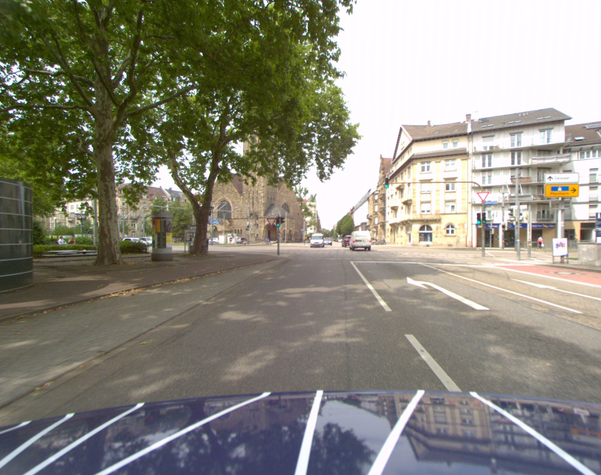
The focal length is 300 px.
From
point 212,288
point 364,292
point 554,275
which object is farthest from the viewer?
point 554,275

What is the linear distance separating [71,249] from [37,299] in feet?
66.2

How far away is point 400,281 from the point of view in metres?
10.5

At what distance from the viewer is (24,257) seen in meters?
8.23

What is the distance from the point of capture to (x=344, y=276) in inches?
475

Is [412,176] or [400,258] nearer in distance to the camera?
[400,258]

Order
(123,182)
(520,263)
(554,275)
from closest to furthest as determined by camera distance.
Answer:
(554,275) < (520,263) < (123,182)

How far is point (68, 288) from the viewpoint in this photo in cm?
924

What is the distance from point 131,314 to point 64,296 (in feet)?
9.25

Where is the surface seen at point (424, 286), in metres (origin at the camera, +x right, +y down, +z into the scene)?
(3.99, 1.56, 9.22)

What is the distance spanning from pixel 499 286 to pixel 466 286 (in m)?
1.18

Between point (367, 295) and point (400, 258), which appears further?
point (400, 258)

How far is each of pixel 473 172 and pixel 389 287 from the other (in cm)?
4683

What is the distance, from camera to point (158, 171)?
90.9 ft

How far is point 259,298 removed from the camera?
8.33m

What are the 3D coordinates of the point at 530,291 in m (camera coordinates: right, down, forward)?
(6.78, 1.60, 8.30)

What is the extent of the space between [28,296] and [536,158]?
55876mm

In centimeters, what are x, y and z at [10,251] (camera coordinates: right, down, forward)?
(-694, 34, 770)

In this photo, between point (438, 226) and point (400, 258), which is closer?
point (400, 258)

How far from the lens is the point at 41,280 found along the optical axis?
10741mm

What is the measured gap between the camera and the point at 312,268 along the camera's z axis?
49.8 feet

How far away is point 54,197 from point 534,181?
185 ft

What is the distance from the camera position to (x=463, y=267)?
1473 centimetres
